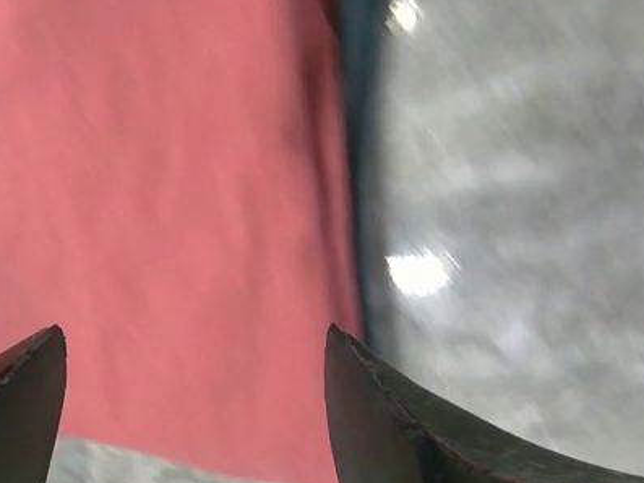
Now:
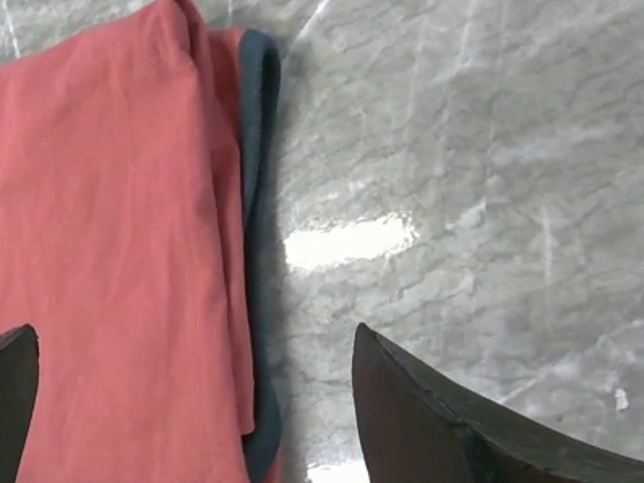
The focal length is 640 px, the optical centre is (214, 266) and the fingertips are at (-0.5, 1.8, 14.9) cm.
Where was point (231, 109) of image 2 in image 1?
out of view
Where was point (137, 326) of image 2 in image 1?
[203, 277]
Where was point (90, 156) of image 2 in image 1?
[115, 48]
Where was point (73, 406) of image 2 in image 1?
[125, 358]
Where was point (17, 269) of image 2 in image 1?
[29, 193]
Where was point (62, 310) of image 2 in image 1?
[97, 246]
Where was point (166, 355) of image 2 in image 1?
[245, 316]
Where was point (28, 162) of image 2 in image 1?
[24, 54]
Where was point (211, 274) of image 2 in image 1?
[304, 217]
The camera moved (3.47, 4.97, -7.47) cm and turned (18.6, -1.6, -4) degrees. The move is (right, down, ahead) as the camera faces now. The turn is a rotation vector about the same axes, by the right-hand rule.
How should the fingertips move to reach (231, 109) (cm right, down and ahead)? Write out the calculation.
Match in image 1: out of view, so can't triangulate
Estimated depth ~ 28.8 cm
Right of the camera = (x - centre x) * depth / focal length = (231 - 214) * 28.8 / 640 = 0.8 cm
Down from the camera = (y - centre y) * depth / focal length = (109 - 266) * 28.8 / 640 = -7.1 cm
Offset = (right, down, depth) - fingertips = (0.8, -7.1, 28.8) - (-0.5, 1.8, 14.9) = (1.3, -8.9, 13.9) cm
Between the fingers? no
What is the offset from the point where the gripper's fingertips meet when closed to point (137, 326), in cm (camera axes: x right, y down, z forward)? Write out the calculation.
Match in image 1: (203, 277)
Lens distortion: small
Without the rotation = (203, 277) rotated by (-18.6, 1.6, 4) degrees = (212, 493)
Parallax in y = 493 - 326 = 167 px
Pixels from centre = 493 - 266 = 227 px
Depth = (focal length * move down - pixels from centre * move ahead) / parallax = (640 * 4.97 - 227 * (-7.47)) / 167 = (3180.8 - (-1695.69)) / 167 = 4876.49 / 167 = 29.2 cm
Right of the camera = (x - centre x) * depth / focal length = (137 - 214) * 29.2 / 640 = -3.5 cm
Down from the camera = (y - centre y) * depth / focal length = (326 - 266) * 29.2 / 640 = 2.7 cm
Offset = (right, down, depth) - fingertips = (-3.5, 2.7, 29.2) - (-0.5, 1.8, 14.9) = (-3.0, 0.9, 14.3) cm
Between the fingers? no
